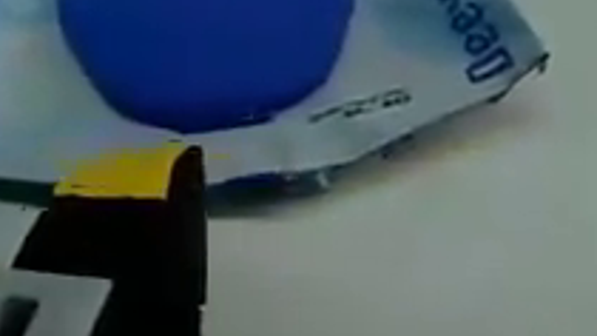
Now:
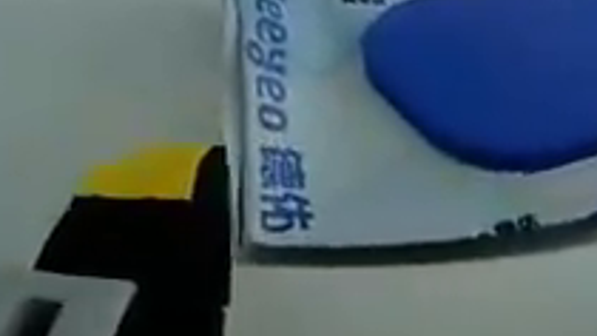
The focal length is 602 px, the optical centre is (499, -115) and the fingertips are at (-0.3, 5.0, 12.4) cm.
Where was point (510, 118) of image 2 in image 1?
[180, 77]
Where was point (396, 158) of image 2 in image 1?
[67, 103]
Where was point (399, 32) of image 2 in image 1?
out of view
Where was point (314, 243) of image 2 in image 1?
out of view
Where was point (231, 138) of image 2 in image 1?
out of view
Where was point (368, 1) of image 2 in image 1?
out of view
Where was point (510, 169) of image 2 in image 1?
[167, 127]
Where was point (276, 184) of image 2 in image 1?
out of view
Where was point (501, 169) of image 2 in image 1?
[159, 126]
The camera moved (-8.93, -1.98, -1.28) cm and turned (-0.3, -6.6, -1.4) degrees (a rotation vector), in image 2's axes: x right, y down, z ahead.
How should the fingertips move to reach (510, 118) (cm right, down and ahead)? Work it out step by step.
Match in image 1: (180, 77)
Lens distortion: too large to triangulate
Depth ≈ 18.8 cm
Right of the camera ≈ 0.4 cm
Down from the camera ≈ 7.7 cm
From the fingertips = (right, down, depth) - fingertips = (0.4, 7.7, 18.8) - (-0.3, 5.0, 12.4) = (0.7, 2.7, 6.4) cm
Between the fingers? no
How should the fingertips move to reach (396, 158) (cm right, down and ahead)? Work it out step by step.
Match in image 1: (67, 103)
Lens distortion: too large to triangulate
Depth ≈ 17.2 cm
Right of the camera ≈ -3.2 cm
Down from the camera ≈ 8.5 cm
From the fingertips = (right, down, depth) - fingertips = (-3.2, 8.5, 17.2) - (-0.3, 5.0, 12.4) = (-2.9, 3.5, 4.8) cm
Between the fingers? no
